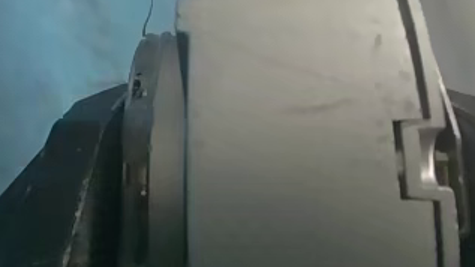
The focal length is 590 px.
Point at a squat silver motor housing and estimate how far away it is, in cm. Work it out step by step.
Pixel: (291, 249)
Edges: (125, 166), (457, 166)
Size in pixels = 457 - 125 = 332 px
Actual size ~ 4.0 cm
Distance from the camera = focal length * actual size / size in pixels = 590 * 4.0 / 332 = 7.1 cm
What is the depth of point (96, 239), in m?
0.07
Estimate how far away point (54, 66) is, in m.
0.22
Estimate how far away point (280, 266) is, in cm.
6.5
